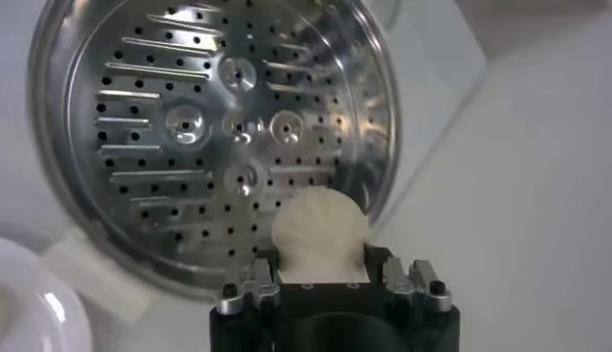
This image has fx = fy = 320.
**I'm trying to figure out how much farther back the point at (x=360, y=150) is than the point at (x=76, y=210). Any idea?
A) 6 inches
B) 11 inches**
A

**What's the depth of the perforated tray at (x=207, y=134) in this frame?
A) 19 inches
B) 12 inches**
B

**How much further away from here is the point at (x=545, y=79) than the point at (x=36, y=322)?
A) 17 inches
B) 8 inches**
B

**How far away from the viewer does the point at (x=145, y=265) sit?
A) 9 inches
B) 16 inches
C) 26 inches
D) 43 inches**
A

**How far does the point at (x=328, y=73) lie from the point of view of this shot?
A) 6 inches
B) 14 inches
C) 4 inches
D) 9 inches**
B

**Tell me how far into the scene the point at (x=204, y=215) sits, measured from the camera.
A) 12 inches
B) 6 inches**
A

